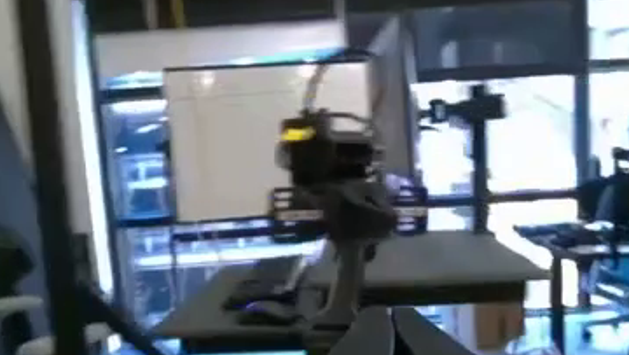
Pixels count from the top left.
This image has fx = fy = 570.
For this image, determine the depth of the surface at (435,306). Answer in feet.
3.5ft.
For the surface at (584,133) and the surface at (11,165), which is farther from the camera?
The surface at (584,133).
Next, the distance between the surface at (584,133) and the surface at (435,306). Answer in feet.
10.2ft.
